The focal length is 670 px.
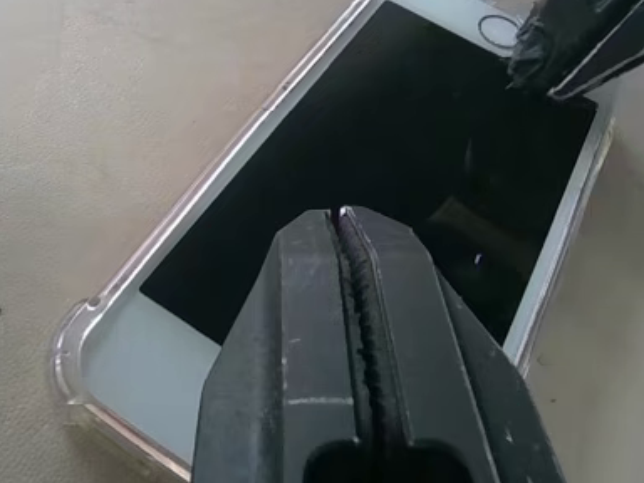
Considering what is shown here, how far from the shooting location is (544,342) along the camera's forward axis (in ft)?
0.378

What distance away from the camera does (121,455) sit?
0.287 ft

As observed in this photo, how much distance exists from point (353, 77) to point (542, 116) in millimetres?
39

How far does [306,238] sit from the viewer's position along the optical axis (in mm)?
91

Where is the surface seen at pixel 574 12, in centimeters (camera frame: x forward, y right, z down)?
(12.8, 4.9, -4.5)

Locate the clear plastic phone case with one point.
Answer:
(77,363)

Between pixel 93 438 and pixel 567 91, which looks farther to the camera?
pixel 567 91

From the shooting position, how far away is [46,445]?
8.6cm

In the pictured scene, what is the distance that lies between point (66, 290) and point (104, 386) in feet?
0.055

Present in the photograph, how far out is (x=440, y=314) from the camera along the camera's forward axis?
0.069m

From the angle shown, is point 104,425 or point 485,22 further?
point 485,22

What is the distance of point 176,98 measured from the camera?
0.122 meters

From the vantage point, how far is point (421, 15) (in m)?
0.145

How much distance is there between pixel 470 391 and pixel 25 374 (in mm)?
61

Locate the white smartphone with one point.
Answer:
[383,151]

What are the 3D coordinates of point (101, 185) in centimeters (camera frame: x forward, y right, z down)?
(10.8, -3.7, -0.9)

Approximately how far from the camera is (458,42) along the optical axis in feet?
0.468

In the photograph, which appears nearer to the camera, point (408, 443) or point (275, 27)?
point (408, 443)
